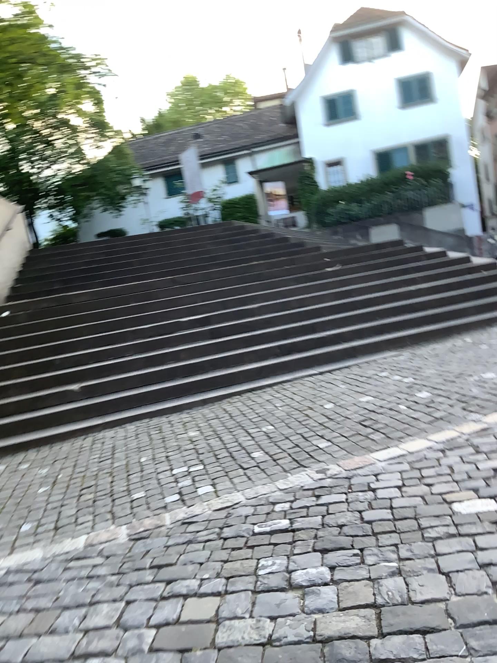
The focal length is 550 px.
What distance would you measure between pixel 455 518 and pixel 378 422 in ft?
5.32

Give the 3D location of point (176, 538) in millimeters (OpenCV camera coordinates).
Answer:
(-376, 1130, 2910)

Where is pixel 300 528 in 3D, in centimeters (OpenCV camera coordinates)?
(26, 101, 275)

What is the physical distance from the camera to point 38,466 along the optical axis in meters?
4.61

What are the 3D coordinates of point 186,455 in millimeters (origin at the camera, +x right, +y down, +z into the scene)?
(-461, 996, 4180)

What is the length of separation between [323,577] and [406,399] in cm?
252

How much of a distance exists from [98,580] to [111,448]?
2097mm

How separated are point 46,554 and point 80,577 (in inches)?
17.2

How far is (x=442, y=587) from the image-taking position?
2.05m

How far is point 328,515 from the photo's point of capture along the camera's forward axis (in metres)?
2.82

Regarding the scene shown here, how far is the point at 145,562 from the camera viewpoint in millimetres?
2725

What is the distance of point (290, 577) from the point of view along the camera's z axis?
232cm

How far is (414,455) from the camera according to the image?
338 centimetres

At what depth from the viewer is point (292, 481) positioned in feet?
11.0

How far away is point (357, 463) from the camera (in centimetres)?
345

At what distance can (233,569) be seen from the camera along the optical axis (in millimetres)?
2480
